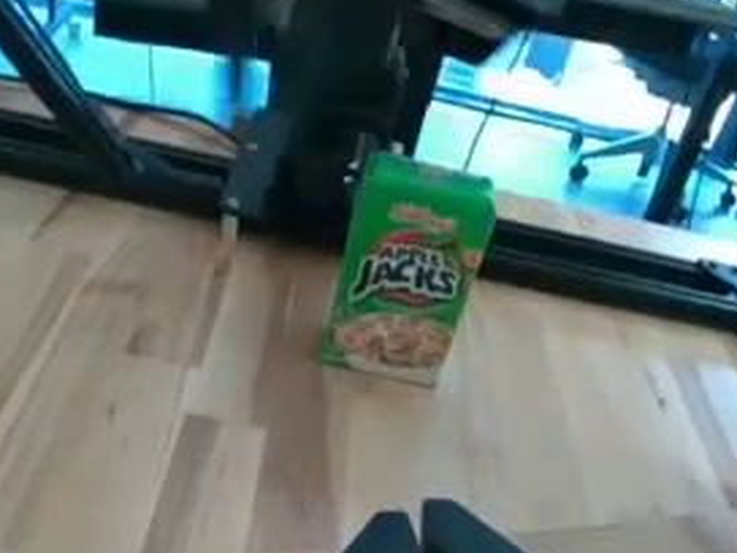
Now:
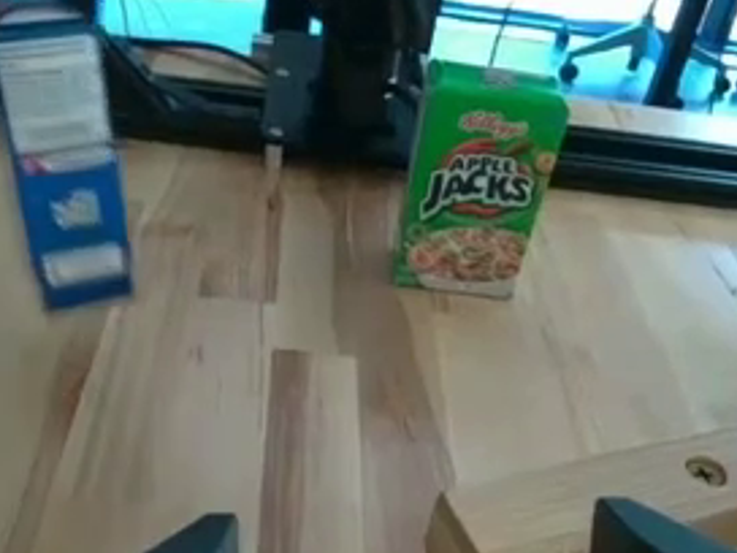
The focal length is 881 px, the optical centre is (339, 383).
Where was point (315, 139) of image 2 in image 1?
[274, 214]
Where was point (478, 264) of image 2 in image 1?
[404, 350]
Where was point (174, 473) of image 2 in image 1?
[59, 524]
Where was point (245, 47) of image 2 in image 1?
[226, 119]
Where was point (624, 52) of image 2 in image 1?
[635, 159]
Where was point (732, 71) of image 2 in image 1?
out of view
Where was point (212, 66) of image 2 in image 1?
[191, 134]
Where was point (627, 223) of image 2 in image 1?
[568, 325]
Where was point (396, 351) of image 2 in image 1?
[309, 427]
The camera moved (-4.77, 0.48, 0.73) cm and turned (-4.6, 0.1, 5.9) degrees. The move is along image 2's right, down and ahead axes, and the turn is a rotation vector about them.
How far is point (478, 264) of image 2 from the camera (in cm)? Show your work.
Match in image 1: (404, 350)
Lens distortion: small
Without the rotation = (404, 350) rotated by (4.6, -0.1, -5.9) degrees = (395, 272)
Disparity in x = 395 - 478 = -83 px
Pixels from centre = 395 - 339 = 56 px
Depth = (focal length * move right - pixels from centre * move ahead) / disparity = (881 * (-4.77) - 56 * 0.73) / (-83) = (-4202.37 - 40.88) / (-83) = -4243.25 / (-83) = 51.1 cm
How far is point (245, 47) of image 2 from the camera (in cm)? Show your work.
Match in image 1: (226, 119)
Lens distortion: small
Without the rotation = (226, 119) rotated by (4.6, -0.1, -5.9) degrees = (190, 54)
Disparity in x = 190 - 245 = -55 px
Pixels from centre = 190 - 339 = -149 px
Depth = (focal length * move right - pixels from centre * move ahead) / disparity = (881 * (-4.77) - (-149) * 0.73) / (-55) = (-4202.37 - (-108.77)) / (-55) = -4093.6 / (-55) = 74.4 cm
